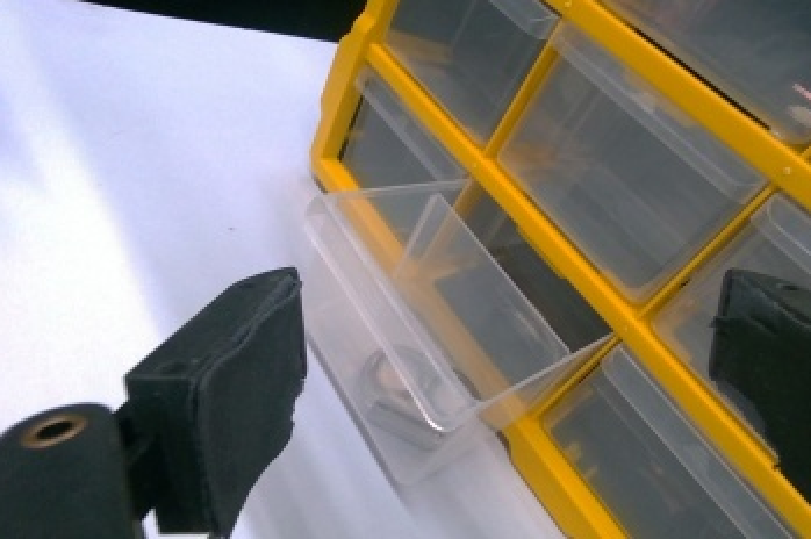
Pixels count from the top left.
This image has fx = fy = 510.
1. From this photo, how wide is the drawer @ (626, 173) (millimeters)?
109 mm
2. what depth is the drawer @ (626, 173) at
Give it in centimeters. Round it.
I'd say 23 cm.
